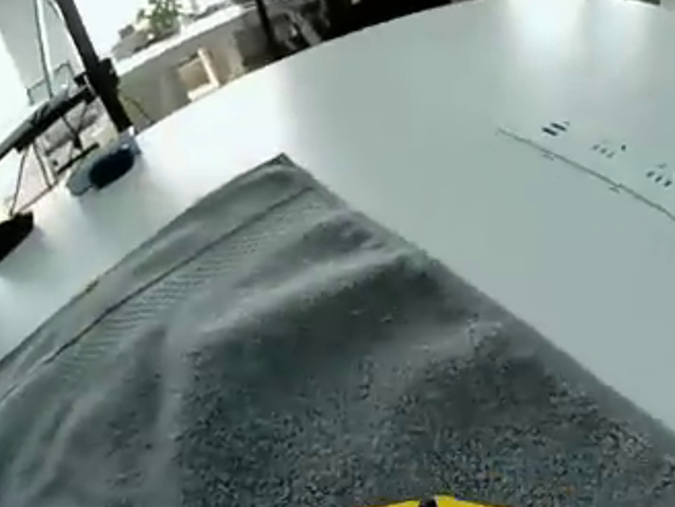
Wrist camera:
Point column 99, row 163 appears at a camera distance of 467 millimeters.
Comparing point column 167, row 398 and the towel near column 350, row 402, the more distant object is point column 167, row 398.
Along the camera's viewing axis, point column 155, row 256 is 287 millimeters out.
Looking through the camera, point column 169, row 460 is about 156 millimeters away.
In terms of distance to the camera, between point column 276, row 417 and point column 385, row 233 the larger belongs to point column 385, row 233.
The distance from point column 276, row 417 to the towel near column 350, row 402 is 30 millimeters.
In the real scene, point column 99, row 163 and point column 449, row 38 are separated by 456 millimeters, point to point.
